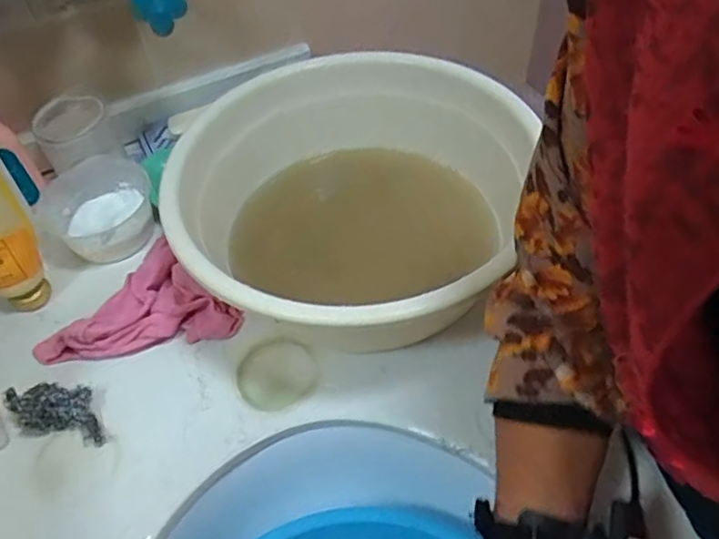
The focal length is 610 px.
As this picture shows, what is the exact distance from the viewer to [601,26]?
254 mm

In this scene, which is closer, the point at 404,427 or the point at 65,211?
the point at 404,427

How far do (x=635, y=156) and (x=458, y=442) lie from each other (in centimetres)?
33.9

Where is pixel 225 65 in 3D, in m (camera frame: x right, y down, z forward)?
(-0.169, -0.258, 0.775)

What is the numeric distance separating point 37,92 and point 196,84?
0.181m

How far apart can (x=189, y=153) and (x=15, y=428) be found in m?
0.289

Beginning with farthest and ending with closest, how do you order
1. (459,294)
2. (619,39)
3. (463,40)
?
(463,40) → (459,294) → (619,39)

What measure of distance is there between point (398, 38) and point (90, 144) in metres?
0.448

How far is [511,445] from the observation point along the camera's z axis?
376 mm

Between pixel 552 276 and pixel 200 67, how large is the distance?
57.3 centimetres

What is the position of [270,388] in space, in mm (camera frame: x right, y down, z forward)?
(-79, 106, 547)

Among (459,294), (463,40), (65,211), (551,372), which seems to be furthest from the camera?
(463,40)

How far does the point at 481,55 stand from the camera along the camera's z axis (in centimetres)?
96.7

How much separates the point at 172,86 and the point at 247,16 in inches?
4.95

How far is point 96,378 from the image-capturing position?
1.867 ft

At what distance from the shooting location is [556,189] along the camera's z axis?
33.8cm

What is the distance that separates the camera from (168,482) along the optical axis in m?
0.506

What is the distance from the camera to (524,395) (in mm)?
365

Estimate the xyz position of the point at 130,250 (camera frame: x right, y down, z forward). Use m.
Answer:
(-0.243, -0.020, 0.653)

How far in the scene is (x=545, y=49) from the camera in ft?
3.291

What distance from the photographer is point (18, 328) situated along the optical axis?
2.051ft

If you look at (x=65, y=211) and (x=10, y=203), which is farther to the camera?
(x=65, y=211)

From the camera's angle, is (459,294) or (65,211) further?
(65,211)
